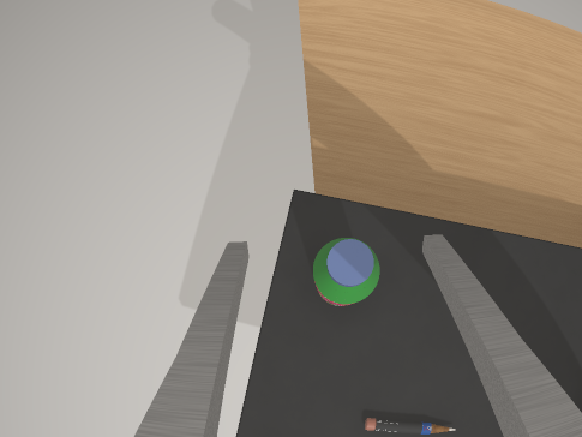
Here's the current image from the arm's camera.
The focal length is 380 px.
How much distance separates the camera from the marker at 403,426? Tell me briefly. Maybe 0.33 m.
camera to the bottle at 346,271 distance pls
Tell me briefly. It's 0.24 m away.
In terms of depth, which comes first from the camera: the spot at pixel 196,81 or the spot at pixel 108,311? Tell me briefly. The closer one is the spot at pixel 108,311.
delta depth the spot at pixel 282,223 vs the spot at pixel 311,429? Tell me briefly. by 0.91 m
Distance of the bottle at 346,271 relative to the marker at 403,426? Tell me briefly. Roughly 0.21 m.
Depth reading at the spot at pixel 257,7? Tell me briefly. Depth: 1.52 m.
